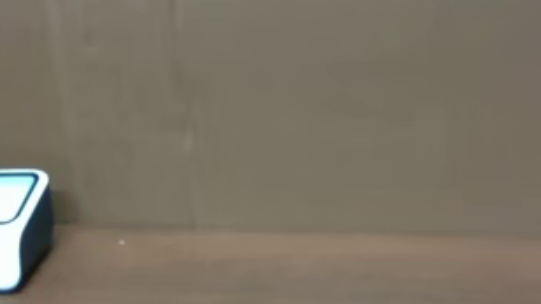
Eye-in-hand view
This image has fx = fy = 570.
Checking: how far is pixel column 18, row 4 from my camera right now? 0.606m, roughly.
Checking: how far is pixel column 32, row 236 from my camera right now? 0.585m, roughly.
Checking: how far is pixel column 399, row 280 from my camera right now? 0.568m, roughly.
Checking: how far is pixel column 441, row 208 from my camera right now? 0.630m, roughly.
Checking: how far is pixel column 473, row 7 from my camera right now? 0.550m, roughly.
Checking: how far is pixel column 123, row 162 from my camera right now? 0.660m, roughly.
